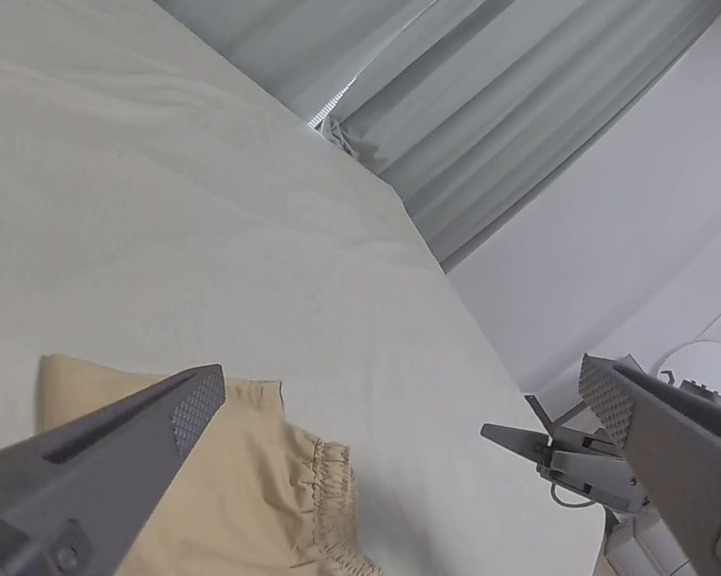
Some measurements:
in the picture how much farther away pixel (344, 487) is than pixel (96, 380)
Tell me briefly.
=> Pixel (344, 487) sits 7.6cm further back.
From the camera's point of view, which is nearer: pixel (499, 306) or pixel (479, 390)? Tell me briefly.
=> Pixel (479, 390) is closer to the camera.
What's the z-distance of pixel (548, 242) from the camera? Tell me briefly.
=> It's 197.0cm away.
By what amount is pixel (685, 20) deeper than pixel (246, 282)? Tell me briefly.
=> Pixel (685, 20) is 85.1cm farther back.
